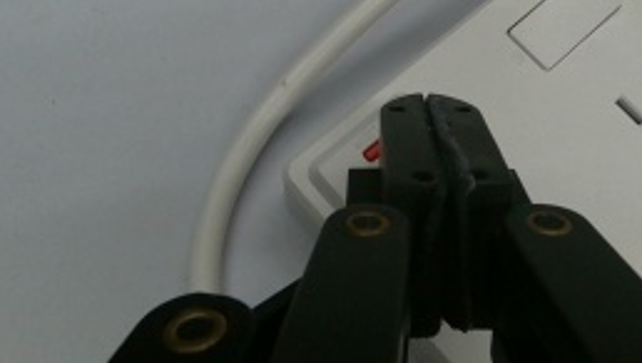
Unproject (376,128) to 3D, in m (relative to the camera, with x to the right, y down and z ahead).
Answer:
(0.012, -0.011, 0.112)

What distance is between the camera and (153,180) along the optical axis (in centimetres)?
14.3

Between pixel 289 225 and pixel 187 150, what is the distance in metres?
0.03

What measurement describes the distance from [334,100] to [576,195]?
67 millimetres

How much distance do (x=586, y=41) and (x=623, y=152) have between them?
29mm

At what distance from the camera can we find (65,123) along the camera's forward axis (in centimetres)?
14.7

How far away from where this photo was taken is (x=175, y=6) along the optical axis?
6.08 inches

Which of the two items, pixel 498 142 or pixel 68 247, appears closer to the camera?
pixel 498 142

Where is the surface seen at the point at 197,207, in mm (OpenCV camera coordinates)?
(-30, 6, 140)

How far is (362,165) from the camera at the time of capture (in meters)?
0.11

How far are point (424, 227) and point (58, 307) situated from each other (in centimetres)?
9.6

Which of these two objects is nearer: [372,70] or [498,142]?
[498,142]

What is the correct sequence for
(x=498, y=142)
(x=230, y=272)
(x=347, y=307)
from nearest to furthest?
(x=347, y=307)
(x=498, y=142)
(x=230, y=272)

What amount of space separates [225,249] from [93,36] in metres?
0.07

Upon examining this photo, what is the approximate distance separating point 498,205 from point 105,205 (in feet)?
0.33

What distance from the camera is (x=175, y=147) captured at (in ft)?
0.47

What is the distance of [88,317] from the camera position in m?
0.14

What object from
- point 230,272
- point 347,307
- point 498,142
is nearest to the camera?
point 347,307

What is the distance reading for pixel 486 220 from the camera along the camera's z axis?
77 millimetres

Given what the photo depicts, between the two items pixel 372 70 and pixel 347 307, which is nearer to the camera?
pixel 347 307

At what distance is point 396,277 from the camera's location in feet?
0.21

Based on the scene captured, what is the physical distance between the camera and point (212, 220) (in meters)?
0.14

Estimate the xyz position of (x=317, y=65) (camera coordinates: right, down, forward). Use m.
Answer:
(-0.001, -0.029, 0.135)
